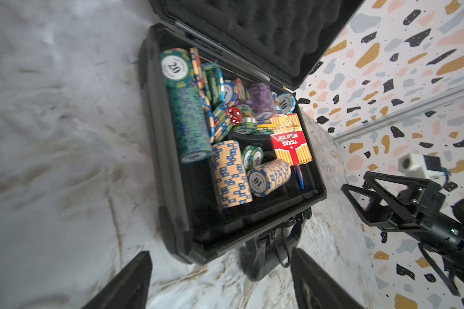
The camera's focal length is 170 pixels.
Say the move that gets the fingers lined up with the lid located at (279, 34).
Answer: 91 millimetres right, 130 millimetres up
If we only count the gripper's forward direction, how far is the lid located at (279, 34) from the fingertips?
Answer: 267 millimetres
